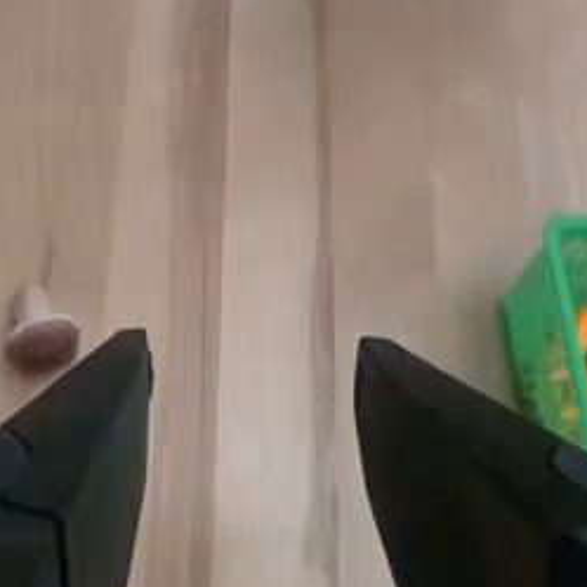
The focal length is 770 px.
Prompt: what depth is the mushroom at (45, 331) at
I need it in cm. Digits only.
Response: 27.2

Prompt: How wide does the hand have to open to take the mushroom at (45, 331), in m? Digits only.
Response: 0.024

